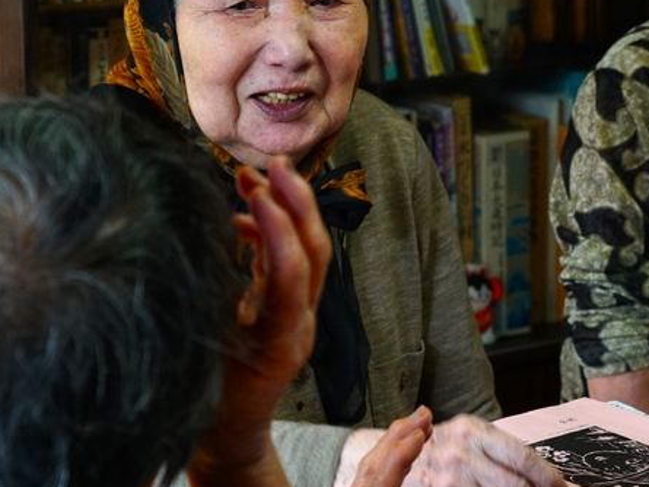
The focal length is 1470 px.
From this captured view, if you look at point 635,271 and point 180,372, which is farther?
point 635,271

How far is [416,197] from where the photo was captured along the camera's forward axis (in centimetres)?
186

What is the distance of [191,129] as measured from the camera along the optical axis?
1686 mm

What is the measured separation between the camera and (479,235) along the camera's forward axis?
9.47ft

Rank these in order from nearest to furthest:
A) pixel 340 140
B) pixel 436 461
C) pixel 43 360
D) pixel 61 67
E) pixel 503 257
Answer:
pixel 43 360, pixel 436 461, pixel 340 140, pixel 61 67, pixel 503 257

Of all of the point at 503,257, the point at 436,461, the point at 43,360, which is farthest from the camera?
the point at 503,257

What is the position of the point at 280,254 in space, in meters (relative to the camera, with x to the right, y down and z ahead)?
(-0.02, 0.01, 0.85)

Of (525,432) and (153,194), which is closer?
(153,194)

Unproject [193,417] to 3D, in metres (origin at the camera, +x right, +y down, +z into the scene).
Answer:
(-0.07, 0.09, 0.76)

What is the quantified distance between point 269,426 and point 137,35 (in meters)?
0.85

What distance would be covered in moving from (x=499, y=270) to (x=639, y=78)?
95 centimetres

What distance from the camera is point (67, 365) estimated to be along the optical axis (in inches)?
27.1

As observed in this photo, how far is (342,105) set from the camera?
1.67 m

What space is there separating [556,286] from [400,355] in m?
1.26

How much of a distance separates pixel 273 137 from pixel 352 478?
1.43ft

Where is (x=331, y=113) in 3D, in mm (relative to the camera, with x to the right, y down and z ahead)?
(8, -148, 1666)

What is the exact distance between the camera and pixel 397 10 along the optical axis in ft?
8.99

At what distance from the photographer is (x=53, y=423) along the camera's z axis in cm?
69

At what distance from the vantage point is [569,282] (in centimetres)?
198

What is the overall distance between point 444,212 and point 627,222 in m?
0.27

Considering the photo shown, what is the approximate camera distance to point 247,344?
0.86 meters

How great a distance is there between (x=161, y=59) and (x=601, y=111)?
66 centimetres

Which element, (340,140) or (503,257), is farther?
(503,257)
